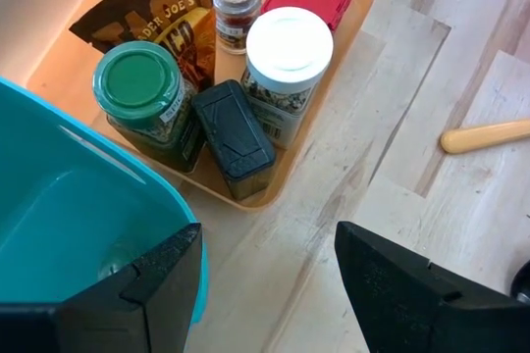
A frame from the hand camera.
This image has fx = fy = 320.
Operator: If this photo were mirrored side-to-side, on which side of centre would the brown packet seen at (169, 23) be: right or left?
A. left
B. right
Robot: B. right
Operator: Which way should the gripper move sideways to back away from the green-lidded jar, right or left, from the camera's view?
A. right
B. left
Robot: A. right
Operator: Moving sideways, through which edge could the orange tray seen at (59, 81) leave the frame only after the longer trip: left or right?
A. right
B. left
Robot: A. right
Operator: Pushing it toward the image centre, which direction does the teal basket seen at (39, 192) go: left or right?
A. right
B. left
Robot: A. right
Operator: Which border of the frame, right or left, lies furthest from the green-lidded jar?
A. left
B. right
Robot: B. right
